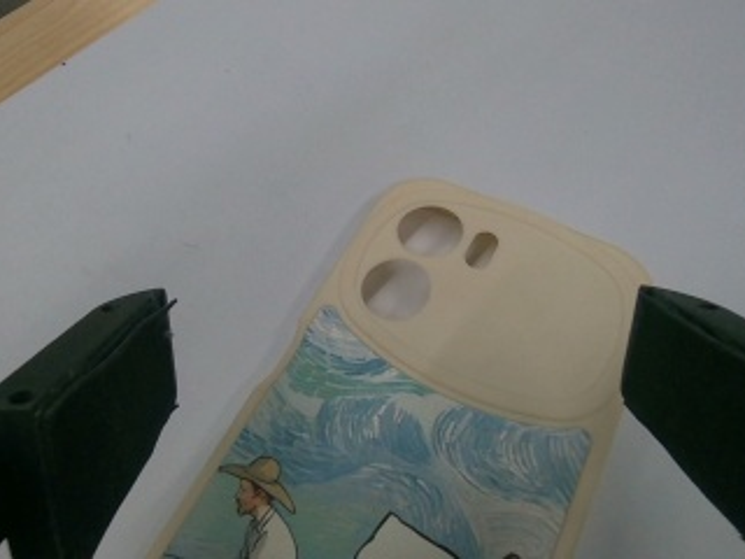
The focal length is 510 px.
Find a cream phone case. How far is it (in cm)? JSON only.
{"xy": [415, 446], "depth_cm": 11.6}
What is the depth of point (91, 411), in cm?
6.6
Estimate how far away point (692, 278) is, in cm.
14.3
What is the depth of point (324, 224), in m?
0.163
